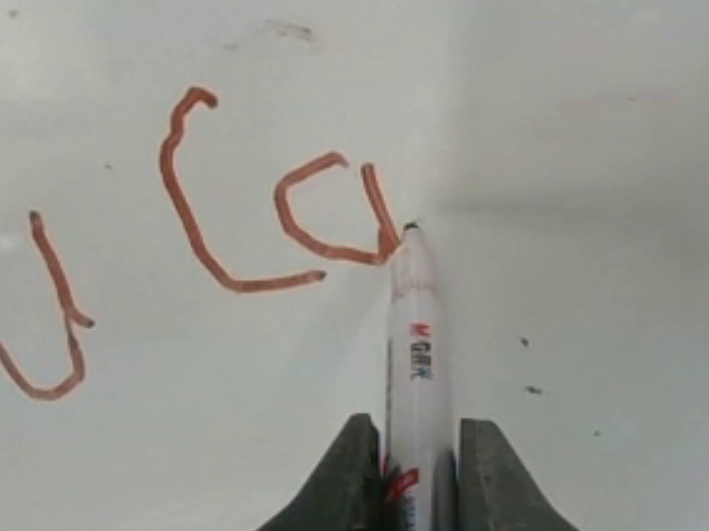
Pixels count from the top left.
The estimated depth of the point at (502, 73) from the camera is 0.197 m.
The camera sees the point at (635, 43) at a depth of 0.191 m.
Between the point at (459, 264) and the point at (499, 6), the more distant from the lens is the point at (459, 264).
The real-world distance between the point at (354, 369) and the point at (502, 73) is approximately 0.076 m.
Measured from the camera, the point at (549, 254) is 0.217 m away.
